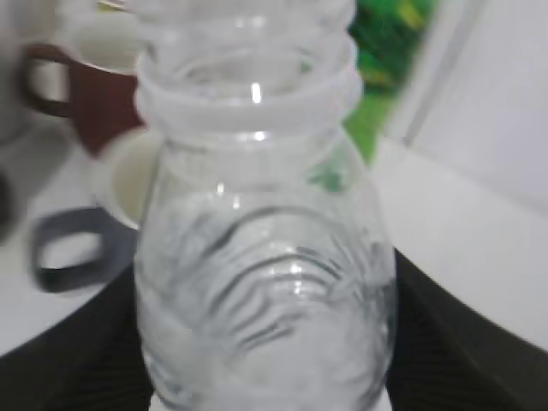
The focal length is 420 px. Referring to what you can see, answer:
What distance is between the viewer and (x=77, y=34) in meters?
0.276

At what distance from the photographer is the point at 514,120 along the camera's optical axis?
33.7 cm

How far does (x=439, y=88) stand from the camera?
36.0 cm

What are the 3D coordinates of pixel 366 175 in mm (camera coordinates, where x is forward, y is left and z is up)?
(347, -75, 12)

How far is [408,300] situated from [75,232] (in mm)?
170

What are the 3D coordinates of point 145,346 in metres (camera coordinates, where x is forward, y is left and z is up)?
(0.096, 0.030, -0.035)

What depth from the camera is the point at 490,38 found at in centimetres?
32.1

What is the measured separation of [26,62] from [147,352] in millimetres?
270

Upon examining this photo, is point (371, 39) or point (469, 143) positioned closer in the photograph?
point (371, 39)

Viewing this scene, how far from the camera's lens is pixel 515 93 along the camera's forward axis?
1.076ft

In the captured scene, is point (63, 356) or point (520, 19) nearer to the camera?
point (63, 356)

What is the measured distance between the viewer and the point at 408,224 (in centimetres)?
31.8

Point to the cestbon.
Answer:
(265,257)

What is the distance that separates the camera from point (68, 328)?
78mm

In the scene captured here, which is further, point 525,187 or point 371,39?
point 525,187

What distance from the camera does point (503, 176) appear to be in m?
0.361

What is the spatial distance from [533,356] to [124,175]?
0.621 ft

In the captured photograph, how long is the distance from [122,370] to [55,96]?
32.1cm
